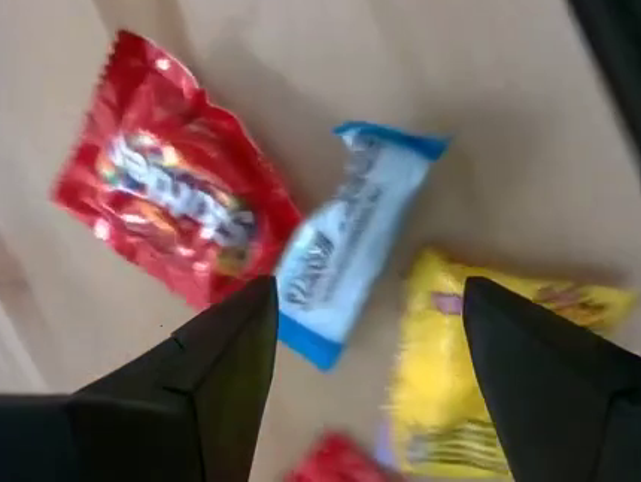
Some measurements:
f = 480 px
Operator: If the arm slides the blue-and-white packet located at (352, 236) to the right in the image, does that move it away from or toward the red packet located at (173, 214)?
Robot: Away from
Operator: In a horizontally flipped, selfie-style version of this photo, is the red packet located at (173, 214) on the left or right?
Robot: Right
